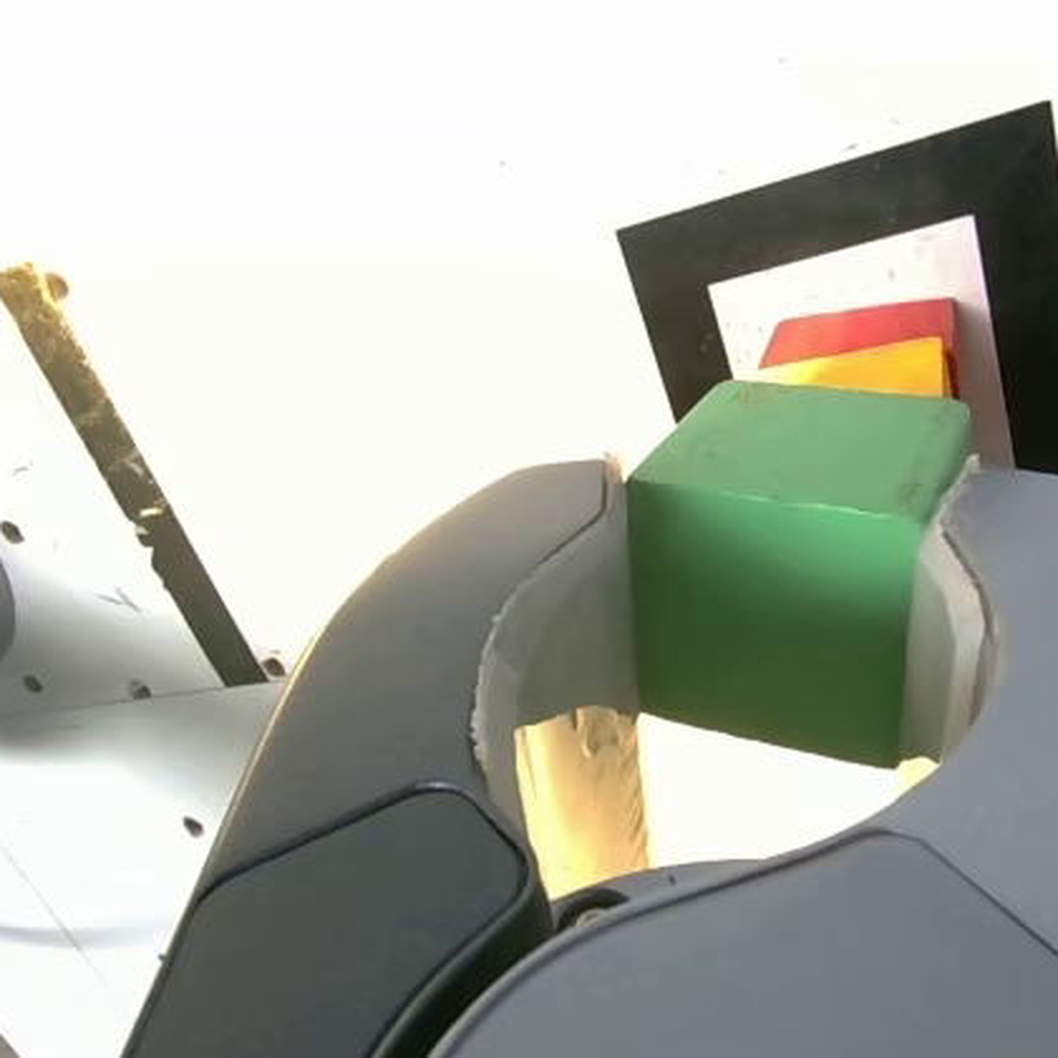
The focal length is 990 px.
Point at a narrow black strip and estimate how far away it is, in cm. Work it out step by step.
Position in the image: (46, 331)
Edges: (11, 271), (248, 684)
Size in the image = √((248 - 11)² + (684 - 271)²) = 476 px
Physical size ≈ 14.8 cm
Depth = focal length · physical size / size in the image = 990 · 14.8 / 476 = 30.8 cm
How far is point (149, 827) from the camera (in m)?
0.40
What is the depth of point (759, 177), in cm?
22.1
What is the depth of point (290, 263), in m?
0.26
